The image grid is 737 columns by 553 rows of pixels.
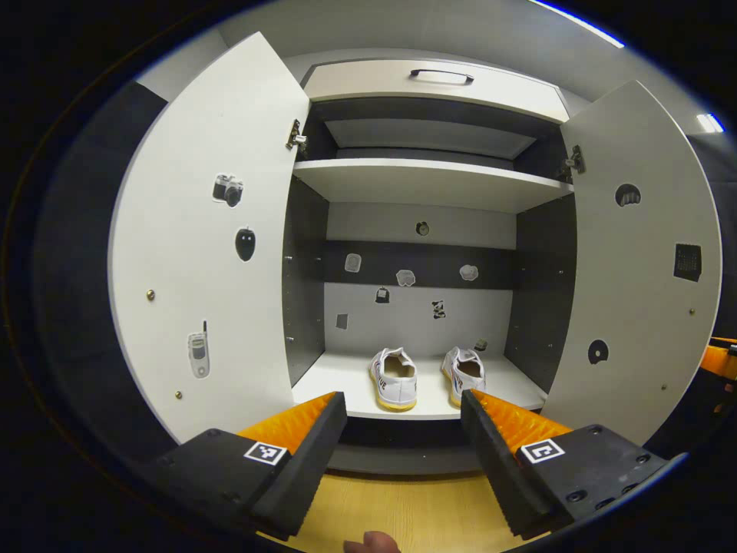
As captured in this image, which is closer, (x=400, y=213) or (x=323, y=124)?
(x=323, y=124)

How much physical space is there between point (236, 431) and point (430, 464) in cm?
39.8

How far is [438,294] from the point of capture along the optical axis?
578 millimetres

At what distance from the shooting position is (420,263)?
580mm

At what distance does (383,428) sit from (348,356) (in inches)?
9.04

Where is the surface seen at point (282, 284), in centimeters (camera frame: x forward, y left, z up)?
(37.9, 14.0, -1.4)

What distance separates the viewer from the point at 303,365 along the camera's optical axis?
46.7 centimetres

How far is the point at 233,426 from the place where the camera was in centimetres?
19.7

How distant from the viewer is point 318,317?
57.4 cm

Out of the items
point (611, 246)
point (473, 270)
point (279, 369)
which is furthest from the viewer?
point (473, 270)

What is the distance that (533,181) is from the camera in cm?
31.5

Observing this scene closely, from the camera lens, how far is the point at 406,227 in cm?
57.9

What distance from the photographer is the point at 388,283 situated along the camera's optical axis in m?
0.593

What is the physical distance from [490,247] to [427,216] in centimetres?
18.2

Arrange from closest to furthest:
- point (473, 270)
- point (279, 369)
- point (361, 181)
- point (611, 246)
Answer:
point (611, 246) → point (279, 369) → point (361, 181) → point (473, 270)

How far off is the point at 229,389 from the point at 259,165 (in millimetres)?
292

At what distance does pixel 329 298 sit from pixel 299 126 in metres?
0.449

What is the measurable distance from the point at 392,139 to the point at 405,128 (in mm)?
65

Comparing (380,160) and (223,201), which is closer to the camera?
(223,201)

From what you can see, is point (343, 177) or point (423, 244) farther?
point (423, 244)

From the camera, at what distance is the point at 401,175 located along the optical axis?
0.388m

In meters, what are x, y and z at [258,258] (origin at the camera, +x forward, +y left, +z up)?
(0.285, 0.138, 0.025)

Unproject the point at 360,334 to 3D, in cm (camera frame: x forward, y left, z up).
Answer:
(61.2, 2.3, -16.8)
